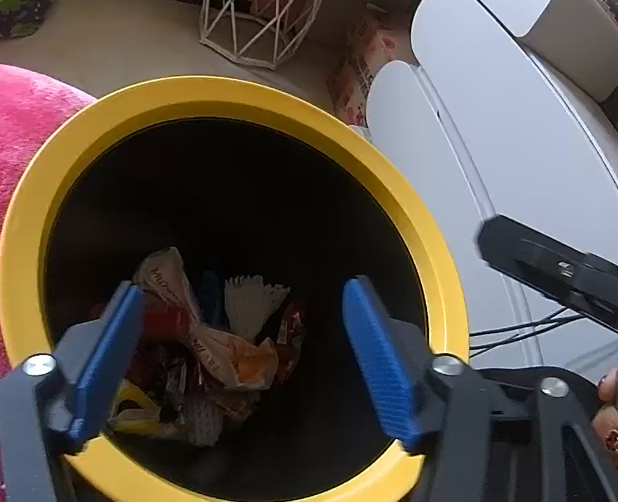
What's the camera-distance offset of the spot at pixel column 174, row 114 beyond the yellow bin at column 30, row 197? Tell me briefly.
It's 8.2 centimeters deeper.
Can you tell how far the spot at pixel column 568, row 211 is from the camera? Tell me briefly.
About 39.6 centimeters.
What distance separates the spot at pixel column 334, row 41 from the yellow bin at column 30, row 197? Tell me briefly.
I get 143.3 centimeters.
What's nearer the camera in this picture, the spot at pixel column 348, row 12 or the spot at pixel column 189, row 299? Tell me briefly.
The spot at pixel column 189, row 299 is nearer the lens.
I'd like the distance from the camera to the spot at pixel column 342, row 373. Tell me briefly.
31.6 centimeters or so.
What is the direct line distance between the spot at pixel column 568, row 211 and the spot at pixel column 174, row 114? Tell me briefly.
approx 43.7 centimeters
Say which is more distant from the camera: the spot at pixel column 368, row 178 or the spot at pixel column 334, row 41. Tell me briefly.
The farther one is the spot at pixel column 334, row 41.
